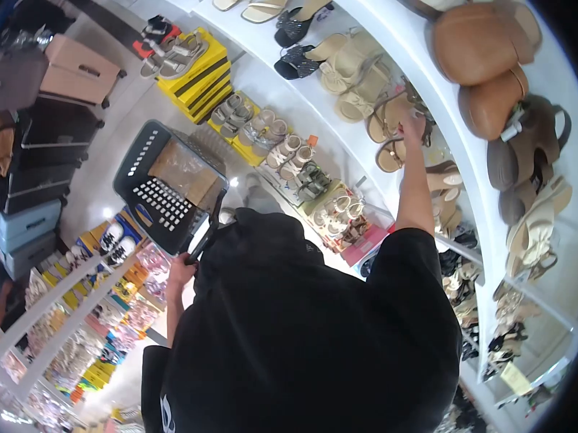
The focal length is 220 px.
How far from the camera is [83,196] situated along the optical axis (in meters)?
1.101

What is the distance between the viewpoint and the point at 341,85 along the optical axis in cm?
47.8

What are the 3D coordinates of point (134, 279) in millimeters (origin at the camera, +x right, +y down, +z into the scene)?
(-915, 386, 1061)

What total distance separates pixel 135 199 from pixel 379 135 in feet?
3.322

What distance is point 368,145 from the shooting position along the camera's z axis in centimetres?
59.8

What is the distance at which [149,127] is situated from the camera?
2.424 ft

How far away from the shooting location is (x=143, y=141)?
77.7cm

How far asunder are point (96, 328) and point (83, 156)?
1.223 meters

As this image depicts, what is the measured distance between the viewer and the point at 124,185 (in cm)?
80.5

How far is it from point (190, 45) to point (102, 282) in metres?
1.217

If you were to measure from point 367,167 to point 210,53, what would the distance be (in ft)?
2.309

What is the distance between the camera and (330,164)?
4.282ft

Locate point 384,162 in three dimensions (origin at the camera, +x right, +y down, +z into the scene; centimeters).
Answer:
(28.3, -15.5, 59.6)

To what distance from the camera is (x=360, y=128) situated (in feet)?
1.912

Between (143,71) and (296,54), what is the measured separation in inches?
23.32

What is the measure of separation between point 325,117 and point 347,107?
2.84 inches

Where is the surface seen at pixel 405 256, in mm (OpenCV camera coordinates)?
(178, 60, 301)

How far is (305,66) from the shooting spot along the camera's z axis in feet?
1.531
